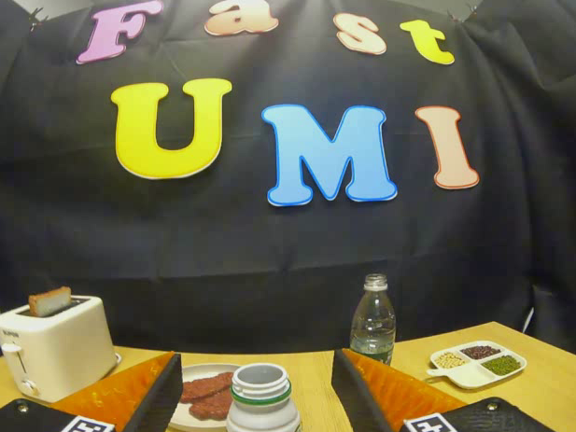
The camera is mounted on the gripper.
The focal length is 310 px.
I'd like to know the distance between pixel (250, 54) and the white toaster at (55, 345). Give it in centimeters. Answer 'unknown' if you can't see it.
92.3 cm or so.
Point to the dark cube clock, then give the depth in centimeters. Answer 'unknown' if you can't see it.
unknown
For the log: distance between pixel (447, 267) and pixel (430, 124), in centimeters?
About 49.9 cm.
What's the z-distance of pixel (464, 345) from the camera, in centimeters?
Somewhere near 48.3 cm.
